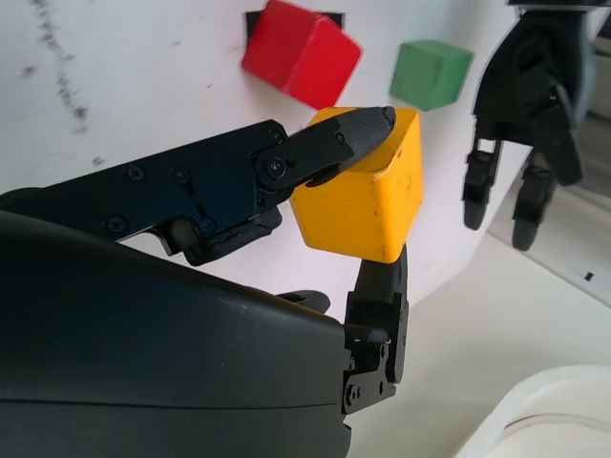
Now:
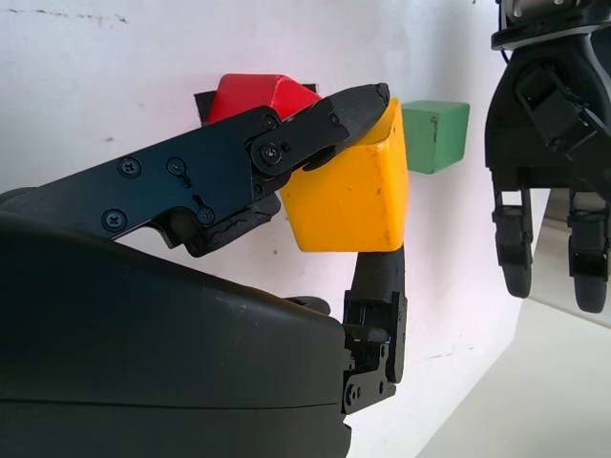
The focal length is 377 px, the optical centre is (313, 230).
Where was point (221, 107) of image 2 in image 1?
[264, 30]
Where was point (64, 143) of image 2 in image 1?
[143, 44]
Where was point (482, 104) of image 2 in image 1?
[486, 53]
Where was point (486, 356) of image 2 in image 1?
[439, 276]
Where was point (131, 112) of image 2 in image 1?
[194, 24]
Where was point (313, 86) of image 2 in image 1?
[340, 16]
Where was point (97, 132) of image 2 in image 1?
[167, 38]
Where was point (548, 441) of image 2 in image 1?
[472, 350]
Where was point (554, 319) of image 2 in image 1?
[508, 257]
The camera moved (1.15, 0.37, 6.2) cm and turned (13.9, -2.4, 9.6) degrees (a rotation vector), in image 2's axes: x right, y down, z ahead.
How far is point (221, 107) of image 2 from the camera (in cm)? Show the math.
In image 1: (264, 30)
Lens distortion: small
Corrected for the turn = (264, 30) rotated by (-13.9, 2.4, -9.6) degrees = (261, 144)
Parallax in x = 261 - 221 = 40 px
Pixels from centre = 261 - 313 = -52 px
Depth = (focal length * move right - pixels from centre * move ahead) / parallax = (377 * 1.15 - (-52) * 6.2) / 40 = (433.55 - (-322.4)) / 40 = 755.95 / 40 = 18.9 cm
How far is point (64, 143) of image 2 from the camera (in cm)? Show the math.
In image 1: (143, 44)
Lens distortion: small
Corrected for the turn = (143, 44) rotated by (-13.9, 2.4, -9.6) degrees = (155, 175)
Parallax in x = 155 - 64 = 91 px
Pixels from centre = 155 - 313 = -158 px
Depth = (focal length * move right - pixels from centre * move ahead) / parallax = (377 * 1.15 - (-158) * 6.2) / 91 = (433.55 - (-979.6)) / 91 = 1413.15 / 91 = 15.5 cm
